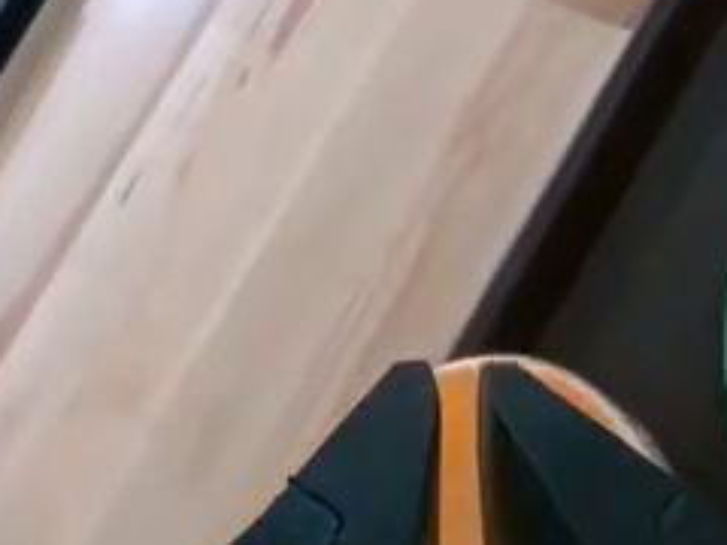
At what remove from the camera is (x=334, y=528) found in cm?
6.9

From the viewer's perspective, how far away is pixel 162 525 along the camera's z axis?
0.396m

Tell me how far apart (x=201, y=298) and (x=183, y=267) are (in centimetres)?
1.7

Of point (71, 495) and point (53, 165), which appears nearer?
point (71, 495)

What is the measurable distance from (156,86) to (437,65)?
135 mm

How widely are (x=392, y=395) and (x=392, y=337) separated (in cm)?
27.9

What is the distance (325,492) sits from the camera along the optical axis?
2.93 inches

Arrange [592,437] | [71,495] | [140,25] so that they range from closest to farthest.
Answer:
[592,437], [71,495], [140,25]

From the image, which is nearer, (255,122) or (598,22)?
(598,22)

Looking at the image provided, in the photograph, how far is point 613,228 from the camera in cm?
34.7

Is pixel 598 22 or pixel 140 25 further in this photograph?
pixel 140 25

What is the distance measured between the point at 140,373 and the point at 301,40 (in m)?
0.157

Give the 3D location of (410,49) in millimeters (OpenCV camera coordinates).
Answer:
(19, -91, 399)

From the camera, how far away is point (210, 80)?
1.426ft

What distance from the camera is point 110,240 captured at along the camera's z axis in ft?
1.432

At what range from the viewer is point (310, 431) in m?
0.380

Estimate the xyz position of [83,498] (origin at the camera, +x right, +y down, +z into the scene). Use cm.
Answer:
(-11.7, 9.4, 41.3)

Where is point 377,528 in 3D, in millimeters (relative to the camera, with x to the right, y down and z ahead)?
(1, 18, 69)

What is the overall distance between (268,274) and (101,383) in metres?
0.089

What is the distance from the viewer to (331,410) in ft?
1.241

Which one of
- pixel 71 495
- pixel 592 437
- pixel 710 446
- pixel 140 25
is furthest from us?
pixel 140 25

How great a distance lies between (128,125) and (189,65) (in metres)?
0.039

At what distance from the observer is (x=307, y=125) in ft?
1.345
